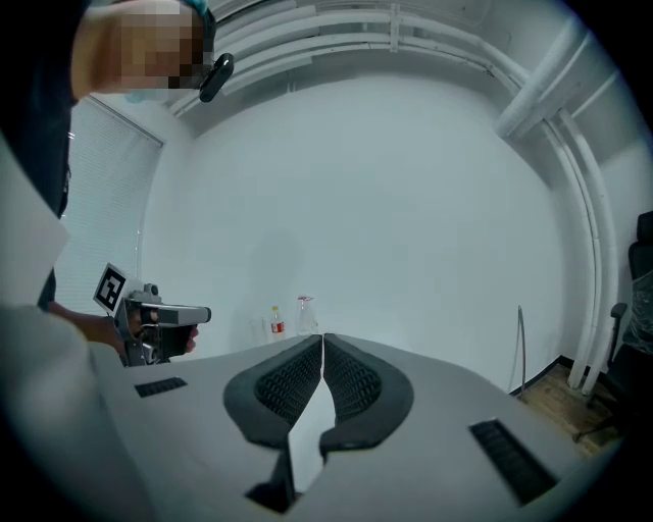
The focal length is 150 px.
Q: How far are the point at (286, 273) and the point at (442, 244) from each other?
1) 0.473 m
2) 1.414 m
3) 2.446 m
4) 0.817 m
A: 4
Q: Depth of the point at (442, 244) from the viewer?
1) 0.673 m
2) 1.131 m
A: 1
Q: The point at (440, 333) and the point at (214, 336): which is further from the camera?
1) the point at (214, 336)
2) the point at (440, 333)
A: 1
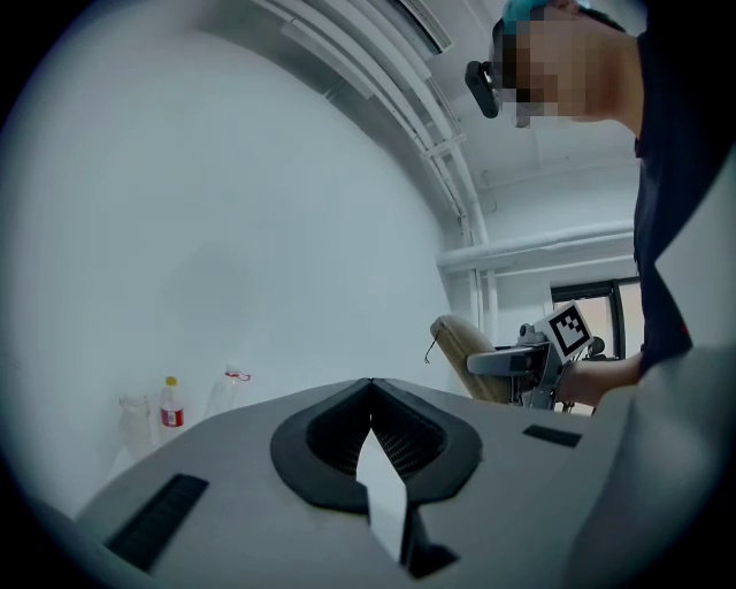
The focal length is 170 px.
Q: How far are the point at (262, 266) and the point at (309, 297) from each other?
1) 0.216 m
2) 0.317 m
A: 1
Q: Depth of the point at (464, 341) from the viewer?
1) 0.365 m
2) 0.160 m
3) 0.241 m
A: 3
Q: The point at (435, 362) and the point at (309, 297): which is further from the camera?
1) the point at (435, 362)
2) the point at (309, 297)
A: 1
